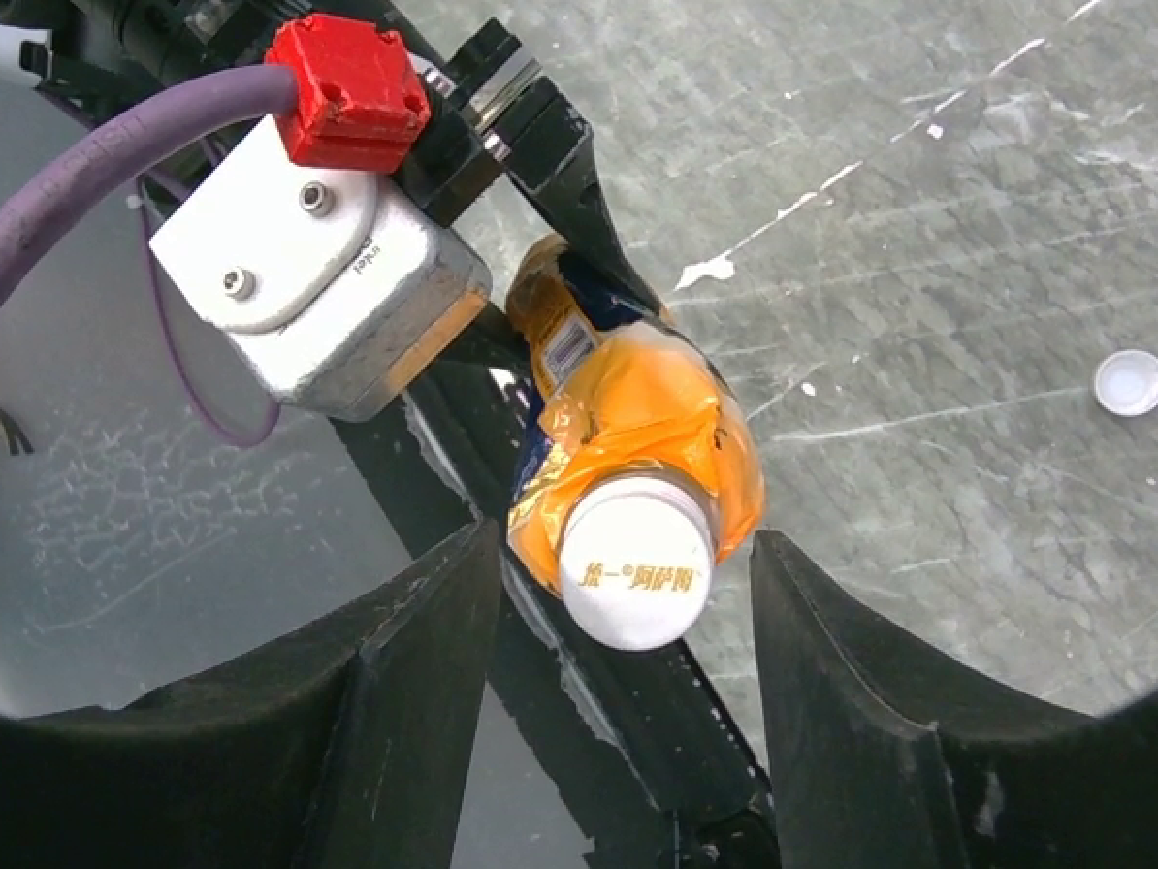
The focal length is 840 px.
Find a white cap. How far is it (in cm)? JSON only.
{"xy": [635, 549], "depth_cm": 16.1}
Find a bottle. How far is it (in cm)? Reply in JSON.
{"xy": [641, 476], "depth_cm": 16.4}
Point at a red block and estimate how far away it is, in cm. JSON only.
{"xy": [361, 117], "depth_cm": 12.4}
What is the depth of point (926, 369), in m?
0.43
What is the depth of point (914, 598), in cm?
44.5
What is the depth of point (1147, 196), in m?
0.40
